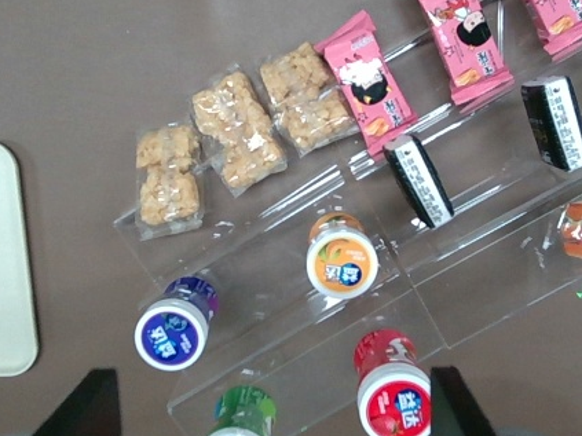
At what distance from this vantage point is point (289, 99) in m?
0.517

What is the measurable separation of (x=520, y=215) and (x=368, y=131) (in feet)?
0.629

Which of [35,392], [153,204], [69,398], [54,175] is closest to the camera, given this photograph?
[69,398]

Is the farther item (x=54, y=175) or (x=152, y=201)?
(x=54, y=175)

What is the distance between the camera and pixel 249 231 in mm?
579

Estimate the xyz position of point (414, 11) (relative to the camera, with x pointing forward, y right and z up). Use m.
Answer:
(0.529, 0.127, 0.212)

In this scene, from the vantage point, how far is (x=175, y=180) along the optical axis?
0.527 meters

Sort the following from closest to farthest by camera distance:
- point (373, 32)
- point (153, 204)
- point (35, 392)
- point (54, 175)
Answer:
1. point (373, 32)
2. point (153, 204)
3. point (54, 175)
4. point (35, 392)

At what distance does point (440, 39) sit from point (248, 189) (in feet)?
0.807

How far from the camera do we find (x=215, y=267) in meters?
0.590

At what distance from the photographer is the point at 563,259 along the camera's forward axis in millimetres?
440

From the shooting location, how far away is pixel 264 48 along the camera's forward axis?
545mm

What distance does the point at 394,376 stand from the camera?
1.179 ft

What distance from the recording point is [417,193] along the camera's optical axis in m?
0.428

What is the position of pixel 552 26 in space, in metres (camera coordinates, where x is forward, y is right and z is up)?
(0.465, 0.240, 0.175)

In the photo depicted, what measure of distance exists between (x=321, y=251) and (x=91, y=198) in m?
0.304

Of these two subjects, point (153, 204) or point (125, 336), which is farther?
point (125, 336)

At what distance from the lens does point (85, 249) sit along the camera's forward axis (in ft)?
1.961

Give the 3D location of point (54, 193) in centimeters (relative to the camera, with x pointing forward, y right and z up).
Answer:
(58.8, -25.8, 2.8)

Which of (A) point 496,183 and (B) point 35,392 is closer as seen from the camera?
(A) point 496,183

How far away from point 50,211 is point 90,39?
191mm

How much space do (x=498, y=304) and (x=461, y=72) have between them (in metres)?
0.258

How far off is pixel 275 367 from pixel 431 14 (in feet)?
1.130
